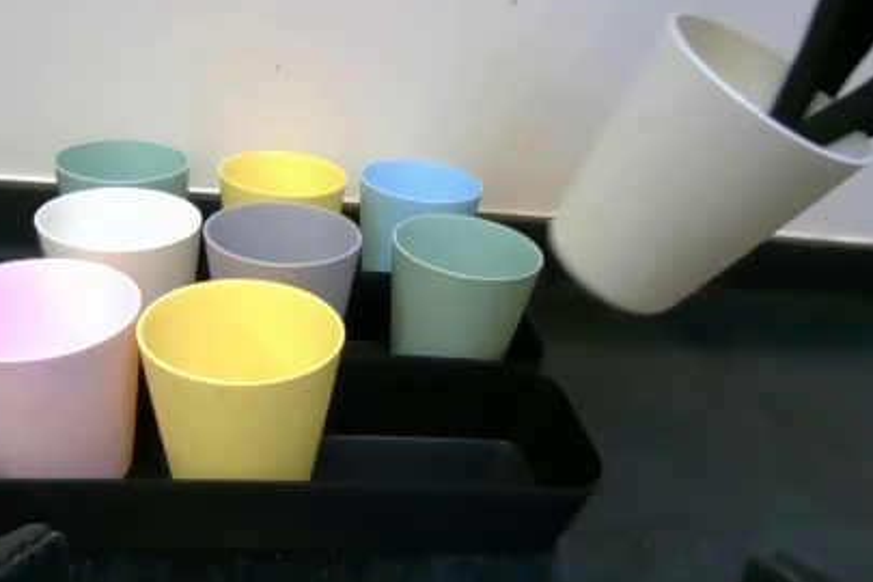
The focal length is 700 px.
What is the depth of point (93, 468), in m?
0.286
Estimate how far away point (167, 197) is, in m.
0.372
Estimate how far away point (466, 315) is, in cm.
35.4
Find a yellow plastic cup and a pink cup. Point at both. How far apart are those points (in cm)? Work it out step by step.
Yellow plastic cup: at (242, 337), depth ≈ 31.3 cm
Pink cup: at (26, 324), depth ≈ 30.0 cm
Offset across the image ≈ 9.1 cm
Depth offset = 31.3 - 30.0 = 1.3 cm
Total distance = sqrt(offset across the image^2 + depth offset^2) = sqrt(9.1^2 + 1.3^2) = 9.2 cm
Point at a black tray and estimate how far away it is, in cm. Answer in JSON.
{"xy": [458, 460], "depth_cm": 35.2}
